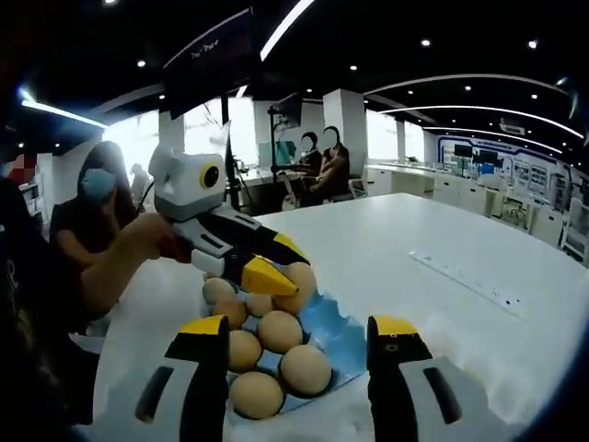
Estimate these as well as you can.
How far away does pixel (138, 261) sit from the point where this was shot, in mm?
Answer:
184 mm
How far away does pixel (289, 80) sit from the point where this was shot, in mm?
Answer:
3254 mm
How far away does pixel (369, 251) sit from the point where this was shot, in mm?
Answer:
385 mm
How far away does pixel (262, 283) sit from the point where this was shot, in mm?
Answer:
158 mm
